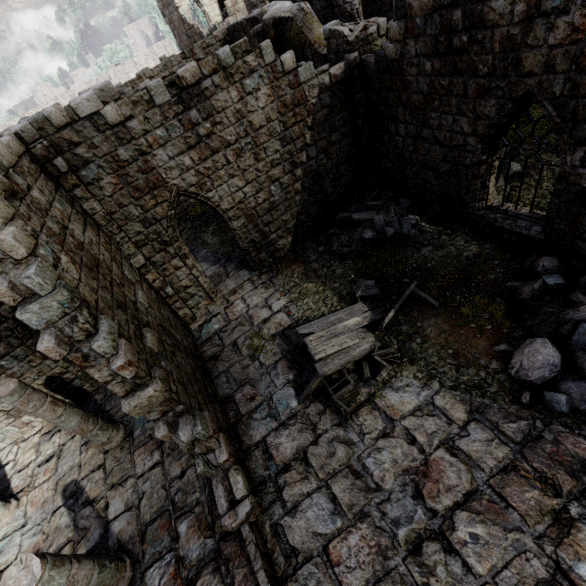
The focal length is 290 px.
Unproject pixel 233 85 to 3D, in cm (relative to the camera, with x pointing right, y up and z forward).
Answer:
(-165, 570, 805)

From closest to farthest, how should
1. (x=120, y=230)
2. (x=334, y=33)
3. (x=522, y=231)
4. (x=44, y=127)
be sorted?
1. (x=44, y=127)
2. (x=522, y=231)
3. (x=120, y=230)
4. (x=334, y=33)

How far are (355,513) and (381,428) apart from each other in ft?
5.43

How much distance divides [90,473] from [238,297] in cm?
674

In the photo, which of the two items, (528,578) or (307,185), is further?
(307,185)

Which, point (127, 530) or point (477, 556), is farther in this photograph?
point (127, 530)

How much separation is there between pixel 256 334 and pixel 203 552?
536cm

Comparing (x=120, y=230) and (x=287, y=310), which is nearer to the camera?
(x=120, y=230)

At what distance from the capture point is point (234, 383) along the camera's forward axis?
338 inches

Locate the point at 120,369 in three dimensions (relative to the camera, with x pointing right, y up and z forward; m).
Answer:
(-2.83, -1.25, 4.81)

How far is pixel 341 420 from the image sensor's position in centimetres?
686

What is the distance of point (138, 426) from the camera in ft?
28.7

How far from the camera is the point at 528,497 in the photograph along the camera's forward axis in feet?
16.1

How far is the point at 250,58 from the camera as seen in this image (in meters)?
7.94

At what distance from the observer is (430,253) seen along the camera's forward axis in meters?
8.99

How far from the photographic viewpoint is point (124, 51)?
6981 centimetres

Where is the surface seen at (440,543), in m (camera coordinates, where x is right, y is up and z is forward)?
(2.48, -4.21, 4.92)

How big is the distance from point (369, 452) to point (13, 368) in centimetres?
1078

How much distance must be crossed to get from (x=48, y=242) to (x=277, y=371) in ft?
19.4

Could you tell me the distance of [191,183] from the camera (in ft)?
28.8

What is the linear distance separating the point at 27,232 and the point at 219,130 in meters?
5.69

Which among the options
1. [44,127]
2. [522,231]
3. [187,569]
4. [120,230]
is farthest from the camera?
[120,230]

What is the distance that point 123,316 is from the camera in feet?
19.7
